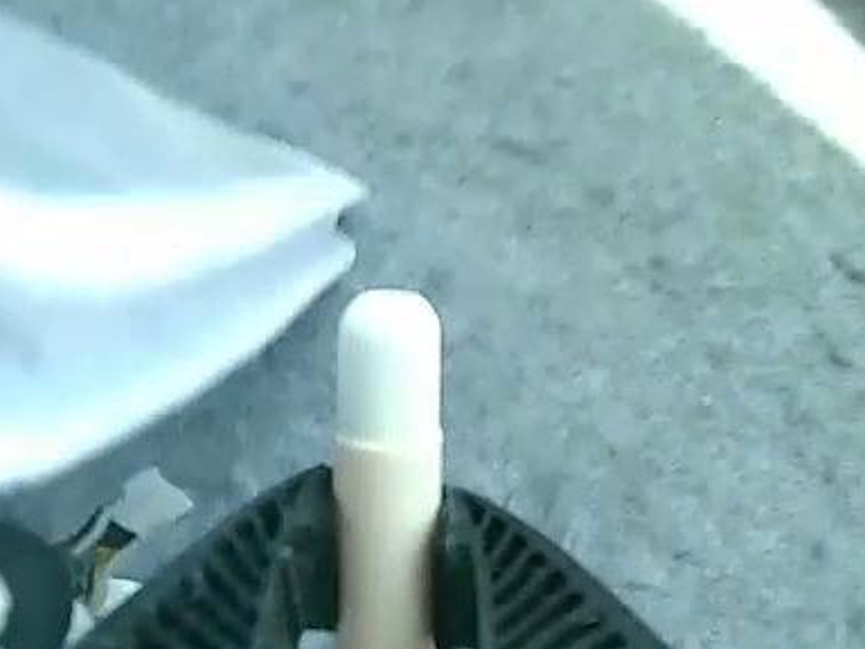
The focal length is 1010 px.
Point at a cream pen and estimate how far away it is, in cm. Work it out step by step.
Position in the image: (386, 454)
Edge pixels: (341, 572), (429, 572)
Apparent size = 429 - 341 = 88 px
Physical size ≈ 1.1 cm
Distance = focal length * physical size / apparent size = 1010 * 1.1 / 88 = 12.6 cm
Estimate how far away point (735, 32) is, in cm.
31.0
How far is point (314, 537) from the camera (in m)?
0.118
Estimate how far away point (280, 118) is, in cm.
28.7
